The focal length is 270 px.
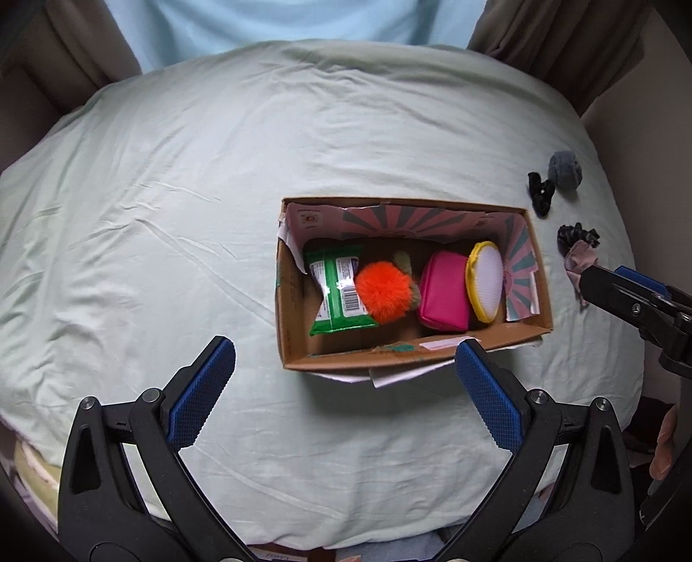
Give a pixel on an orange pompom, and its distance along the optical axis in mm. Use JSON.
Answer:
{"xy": [383, 292], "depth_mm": 289}

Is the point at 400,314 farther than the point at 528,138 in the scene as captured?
No

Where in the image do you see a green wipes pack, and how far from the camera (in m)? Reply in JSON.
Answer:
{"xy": [335, 287], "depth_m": 0.295}

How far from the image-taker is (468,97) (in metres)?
0.480

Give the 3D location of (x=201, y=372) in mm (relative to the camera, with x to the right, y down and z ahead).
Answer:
(-54, 37, 84)

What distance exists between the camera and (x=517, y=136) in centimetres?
46.7

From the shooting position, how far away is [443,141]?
0.435 metres

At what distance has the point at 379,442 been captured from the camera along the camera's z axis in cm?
29.5

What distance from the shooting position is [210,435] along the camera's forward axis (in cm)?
27.7

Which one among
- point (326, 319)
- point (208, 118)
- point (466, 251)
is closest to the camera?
point (326, 319)

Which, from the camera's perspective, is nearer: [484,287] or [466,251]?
[484,287]

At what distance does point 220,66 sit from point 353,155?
47.9 cm

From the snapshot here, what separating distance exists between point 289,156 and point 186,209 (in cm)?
19.0

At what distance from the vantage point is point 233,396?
29.7 centimetres

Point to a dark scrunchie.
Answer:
(578, 235)

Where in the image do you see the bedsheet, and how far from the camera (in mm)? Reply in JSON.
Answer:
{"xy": [172, 215], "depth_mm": 358}

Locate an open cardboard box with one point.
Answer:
(302,361)

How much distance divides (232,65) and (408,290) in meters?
0.675

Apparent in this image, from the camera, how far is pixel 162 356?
30.0cm

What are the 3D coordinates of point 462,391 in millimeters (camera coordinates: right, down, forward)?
(163, 165, 320)

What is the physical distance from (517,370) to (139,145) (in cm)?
84.4

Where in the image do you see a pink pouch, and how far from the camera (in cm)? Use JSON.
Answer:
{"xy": [445, 292], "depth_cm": 31.1}

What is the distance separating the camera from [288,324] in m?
0.259
